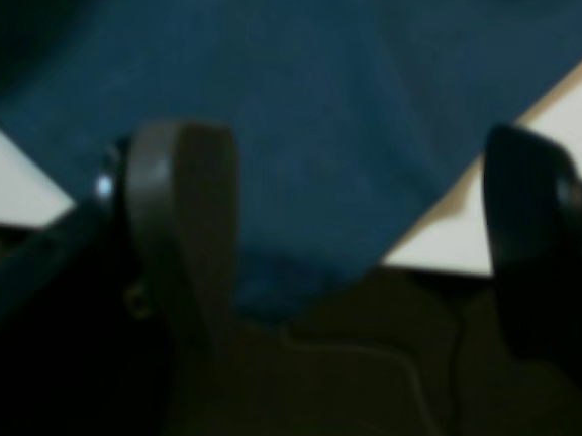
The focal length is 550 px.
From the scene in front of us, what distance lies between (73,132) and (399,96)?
3.69 inches

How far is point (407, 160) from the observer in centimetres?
16.4

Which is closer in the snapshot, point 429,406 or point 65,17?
point 65,17

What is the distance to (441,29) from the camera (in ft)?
0.540

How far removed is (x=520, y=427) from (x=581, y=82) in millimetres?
961

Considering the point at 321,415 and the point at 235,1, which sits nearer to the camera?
the point at 235,1

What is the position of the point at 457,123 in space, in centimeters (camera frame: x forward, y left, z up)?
(16.5, -5.1, 2.9)

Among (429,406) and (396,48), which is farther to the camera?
(429,406)

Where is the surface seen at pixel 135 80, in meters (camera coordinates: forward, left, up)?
(0.163, 0.043, 0.039)

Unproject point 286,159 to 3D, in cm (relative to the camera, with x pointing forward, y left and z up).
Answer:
(16.5, 0.1, 1.7)

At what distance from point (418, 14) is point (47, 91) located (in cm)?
10.9

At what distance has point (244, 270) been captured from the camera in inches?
6.63

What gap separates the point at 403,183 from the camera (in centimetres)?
16.5

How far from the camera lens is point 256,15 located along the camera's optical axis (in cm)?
16.3

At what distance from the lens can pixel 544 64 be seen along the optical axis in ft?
0.545

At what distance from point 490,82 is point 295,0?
6.5 centimetres

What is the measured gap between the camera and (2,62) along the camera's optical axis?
161mm

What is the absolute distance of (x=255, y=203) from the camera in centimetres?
16.5

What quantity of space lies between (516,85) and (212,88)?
0.093m

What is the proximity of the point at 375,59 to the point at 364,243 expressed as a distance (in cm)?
5.6

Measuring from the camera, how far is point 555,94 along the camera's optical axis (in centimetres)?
17.0
